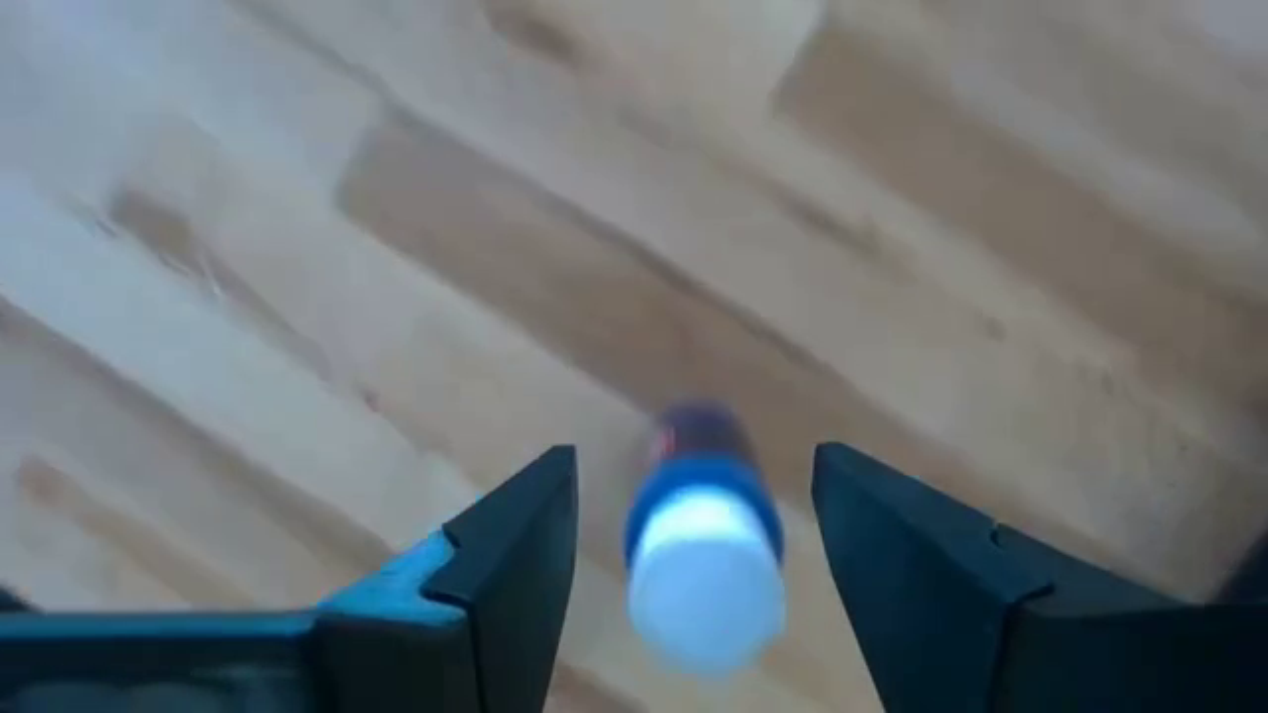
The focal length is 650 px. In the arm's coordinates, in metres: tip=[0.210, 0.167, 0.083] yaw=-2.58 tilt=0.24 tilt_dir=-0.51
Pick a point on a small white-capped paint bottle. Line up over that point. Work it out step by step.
Small white-capped paint bottle: pixel (698, 539)
Spot straight below the gripper: (717, 371)
Error right in the image ≈ -0.002 m
Error up in the image ≈ -0.013 m
Image right, in the arm's axes = (cos(yaw), sin(yaw)) = (cos(-2.58), sin(-2.58)) = (-0.846, -0.533)
Image up, in the arm's axes = (-sin(yaw), cos(yaw)) = (0.533, -0.846)
Move = error right * image right + error up * image up = -0.002 * (-0.846, -0.533) + (-0.013) * (0.533, -0.846) = (-0.005, 0.012) m
Target = tip + move = (0.210, 0.167) + (-0.005, 0.012) = (0.205, 0.179) m
Length of the move = sqrt((-0.005)^2 + 0.012^2) = 0.013 m
Lined up before moving (within 0.02 m)? 0.013 < 0.02, so yes
